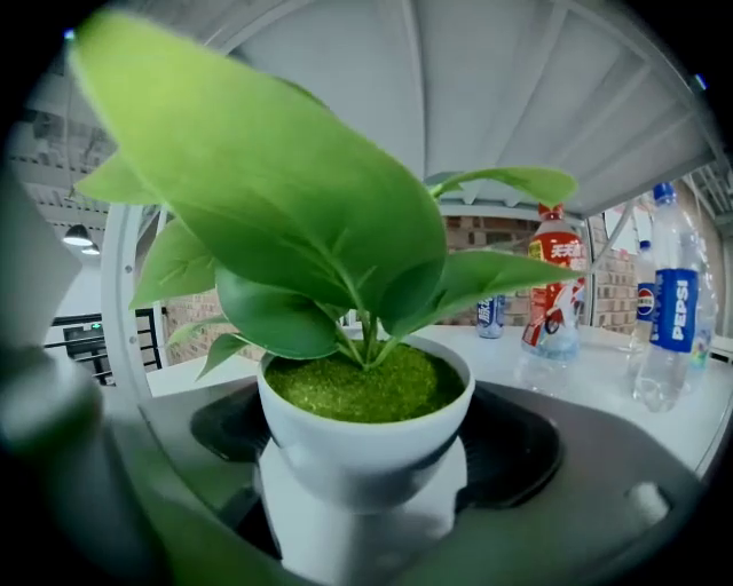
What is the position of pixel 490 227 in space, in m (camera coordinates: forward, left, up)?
(0.523, -0.442, 0.238)

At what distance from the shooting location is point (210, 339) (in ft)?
3.159

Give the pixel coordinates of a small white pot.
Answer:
(362, 426)

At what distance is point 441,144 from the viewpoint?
0.878 feet

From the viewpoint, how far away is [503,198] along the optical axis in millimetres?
435

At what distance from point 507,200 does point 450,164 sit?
29.4cm

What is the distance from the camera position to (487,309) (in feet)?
1.172

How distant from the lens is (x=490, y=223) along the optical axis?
0.523 metres

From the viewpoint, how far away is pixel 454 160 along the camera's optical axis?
1.022ft

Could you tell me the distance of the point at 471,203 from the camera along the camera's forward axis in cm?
48.3

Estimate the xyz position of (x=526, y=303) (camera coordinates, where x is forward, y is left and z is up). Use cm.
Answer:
(48.5, -56.0, -3.8)

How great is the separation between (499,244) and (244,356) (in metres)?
1.353

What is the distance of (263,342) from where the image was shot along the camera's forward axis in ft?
0.212
